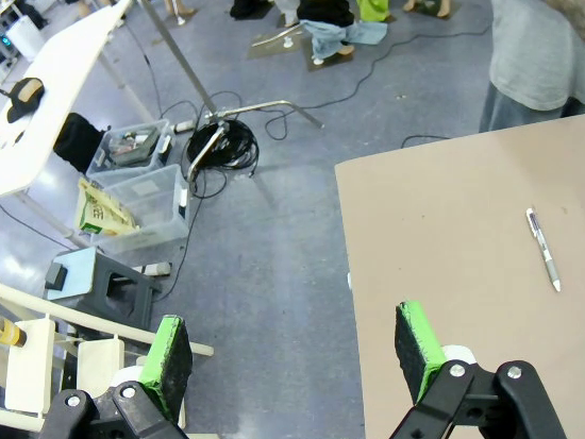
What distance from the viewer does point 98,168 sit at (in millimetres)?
2175

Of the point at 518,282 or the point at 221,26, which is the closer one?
the point at 518,282

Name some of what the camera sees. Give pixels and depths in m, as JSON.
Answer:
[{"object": "silvery-white pen", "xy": [542, 250], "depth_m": 0.500}, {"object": "table", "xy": [466, 273], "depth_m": 0.528}]

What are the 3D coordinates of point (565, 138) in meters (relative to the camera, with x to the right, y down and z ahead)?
(0.508, -0.146, 0.580)

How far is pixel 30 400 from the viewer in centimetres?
83.9

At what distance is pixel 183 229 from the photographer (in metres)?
1.79

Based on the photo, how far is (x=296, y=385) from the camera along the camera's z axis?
1.34m

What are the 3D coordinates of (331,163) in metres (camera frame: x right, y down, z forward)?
(0.185, -0.266, 1.809)

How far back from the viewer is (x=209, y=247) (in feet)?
5.78

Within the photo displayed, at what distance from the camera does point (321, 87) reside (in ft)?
6.88

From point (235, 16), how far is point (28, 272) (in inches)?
96.75

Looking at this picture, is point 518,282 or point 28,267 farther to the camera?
point 28,267

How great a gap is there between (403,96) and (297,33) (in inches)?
39.29

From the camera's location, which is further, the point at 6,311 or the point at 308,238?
the point at 6,311

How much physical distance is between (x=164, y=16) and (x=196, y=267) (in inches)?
114.76

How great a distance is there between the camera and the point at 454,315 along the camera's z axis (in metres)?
0.50

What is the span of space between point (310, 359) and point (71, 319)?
33.57 inches

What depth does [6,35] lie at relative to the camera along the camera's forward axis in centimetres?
395.6
